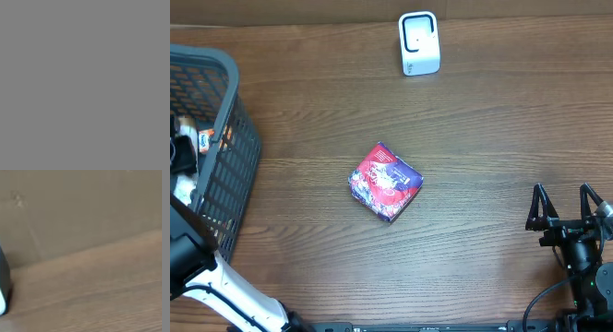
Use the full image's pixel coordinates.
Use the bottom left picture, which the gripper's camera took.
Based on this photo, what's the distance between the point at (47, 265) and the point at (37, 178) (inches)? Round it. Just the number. 6
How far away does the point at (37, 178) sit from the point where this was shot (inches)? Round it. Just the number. 24
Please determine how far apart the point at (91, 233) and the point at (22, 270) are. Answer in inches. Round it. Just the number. 6
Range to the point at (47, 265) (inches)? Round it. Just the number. 25
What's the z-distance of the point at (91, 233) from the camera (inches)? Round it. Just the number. 25
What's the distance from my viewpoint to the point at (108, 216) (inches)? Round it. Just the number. 24
